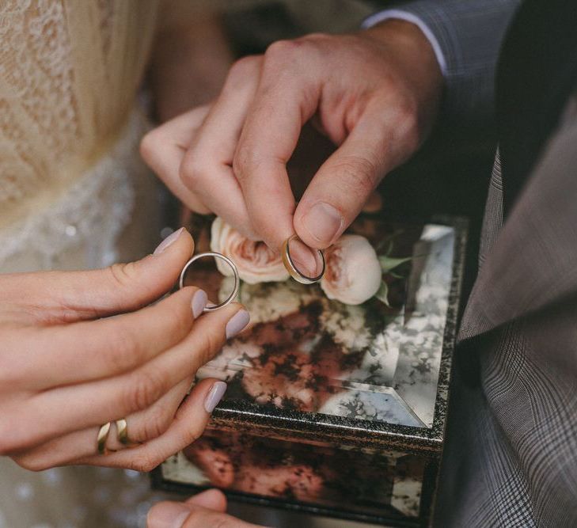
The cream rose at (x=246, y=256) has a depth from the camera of 30.7 cm.
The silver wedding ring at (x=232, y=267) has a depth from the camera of 30.6 cm.
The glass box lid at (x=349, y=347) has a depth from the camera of 28.9 cm.
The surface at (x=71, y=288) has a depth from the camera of 26.0 cm.
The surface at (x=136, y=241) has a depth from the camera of 40.7 cm.
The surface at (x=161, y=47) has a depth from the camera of 46.0 cm.
